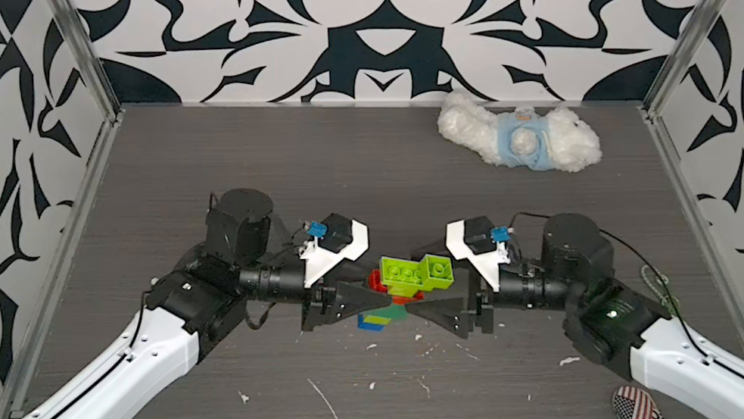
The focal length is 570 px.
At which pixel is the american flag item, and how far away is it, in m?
(636, 412), 0.810 m
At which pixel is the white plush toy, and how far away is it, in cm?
(522, 138), 101.2 cm
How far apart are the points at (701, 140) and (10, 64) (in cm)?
125.5
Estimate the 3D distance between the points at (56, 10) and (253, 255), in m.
0.718
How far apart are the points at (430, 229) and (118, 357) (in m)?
0.327
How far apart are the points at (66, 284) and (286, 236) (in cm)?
57.5
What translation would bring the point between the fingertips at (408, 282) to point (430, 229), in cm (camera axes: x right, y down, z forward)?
1.8, -7.2, -7.0
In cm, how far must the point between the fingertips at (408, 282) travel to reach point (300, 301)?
13.4
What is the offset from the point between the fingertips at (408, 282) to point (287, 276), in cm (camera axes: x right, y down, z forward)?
-13.9, -1.8, -5.5
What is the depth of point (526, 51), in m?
1.176
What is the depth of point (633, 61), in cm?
119.8
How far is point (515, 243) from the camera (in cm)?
61.7
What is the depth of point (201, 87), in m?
1.232
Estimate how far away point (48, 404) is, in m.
0.459
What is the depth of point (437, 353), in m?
0.897
